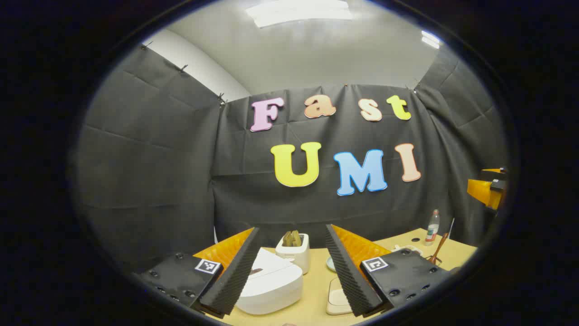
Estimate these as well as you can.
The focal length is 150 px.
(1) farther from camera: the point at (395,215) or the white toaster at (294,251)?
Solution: The point at (395,215)
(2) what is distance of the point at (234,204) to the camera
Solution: 1029mm
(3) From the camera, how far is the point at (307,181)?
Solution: 965mm
